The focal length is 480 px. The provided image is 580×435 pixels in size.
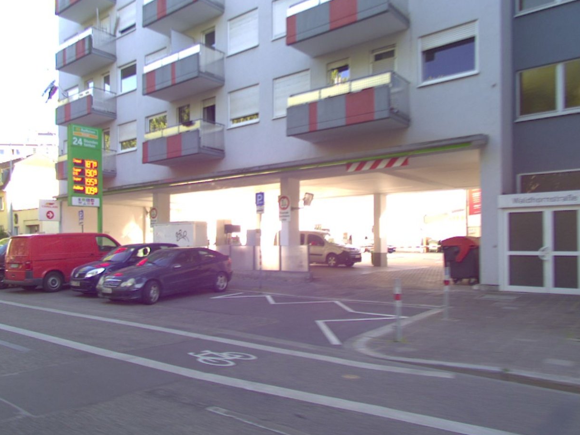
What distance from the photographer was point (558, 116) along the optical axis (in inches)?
525

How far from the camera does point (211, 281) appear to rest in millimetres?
13874

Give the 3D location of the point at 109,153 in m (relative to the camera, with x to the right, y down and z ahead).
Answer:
(-9.02, -3.13, 23.19)

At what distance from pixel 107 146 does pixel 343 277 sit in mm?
14298

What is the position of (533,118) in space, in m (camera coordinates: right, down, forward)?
(6.50, -2.58, 13.67)

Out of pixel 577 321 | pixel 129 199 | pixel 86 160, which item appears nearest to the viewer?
pixel 577 321

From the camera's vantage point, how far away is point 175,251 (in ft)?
43.4

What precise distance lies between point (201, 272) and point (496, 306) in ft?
24.6

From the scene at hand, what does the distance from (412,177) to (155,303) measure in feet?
36.5

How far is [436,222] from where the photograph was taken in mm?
56539

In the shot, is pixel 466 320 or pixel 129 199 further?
pixel 129 199

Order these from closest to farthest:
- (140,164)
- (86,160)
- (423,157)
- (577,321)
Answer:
(577,321) < (423,157) < (86,160) < (140,164)

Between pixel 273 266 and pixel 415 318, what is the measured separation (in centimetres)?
852

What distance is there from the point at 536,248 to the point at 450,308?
3530 millimetres

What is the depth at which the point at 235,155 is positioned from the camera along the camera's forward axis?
18.3m

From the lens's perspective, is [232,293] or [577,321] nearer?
[577,321]

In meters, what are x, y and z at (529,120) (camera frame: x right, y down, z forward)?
(6.42, -2.53, 13.71)

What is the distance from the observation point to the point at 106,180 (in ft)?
77.2

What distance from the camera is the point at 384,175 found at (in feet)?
59.5

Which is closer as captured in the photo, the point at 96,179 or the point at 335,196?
the point at 96,179

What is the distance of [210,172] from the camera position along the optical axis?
18.3m

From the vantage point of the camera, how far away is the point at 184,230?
20.9 metres

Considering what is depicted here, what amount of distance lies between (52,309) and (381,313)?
25.2 feet
